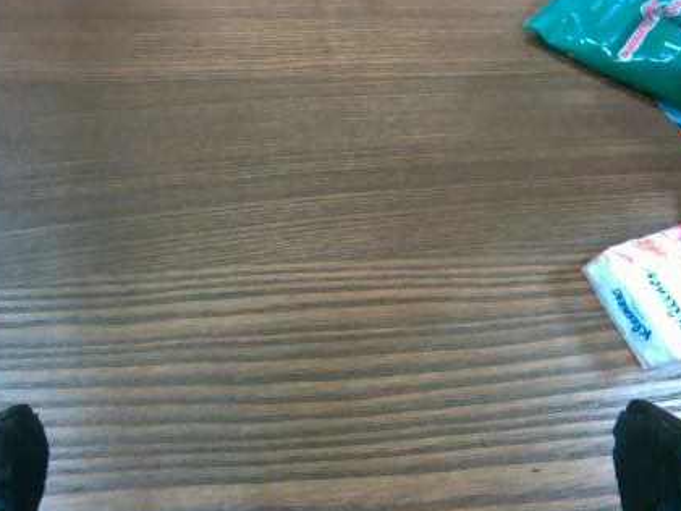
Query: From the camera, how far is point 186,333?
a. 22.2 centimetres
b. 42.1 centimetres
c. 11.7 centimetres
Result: a
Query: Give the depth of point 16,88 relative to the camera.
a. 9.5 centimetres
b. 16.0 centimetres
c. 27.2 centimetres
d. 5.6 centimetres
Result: c
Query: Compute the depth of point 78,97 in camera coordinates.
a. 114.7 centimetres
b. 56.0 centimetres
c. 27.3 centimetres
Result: c
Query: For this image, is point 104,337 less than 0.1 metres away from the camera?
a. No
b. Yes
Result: a
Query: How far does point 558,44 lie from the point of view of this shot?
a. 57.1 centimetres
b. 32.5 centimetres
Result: b
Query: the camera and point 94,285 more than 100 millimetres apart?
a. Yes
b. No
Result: a
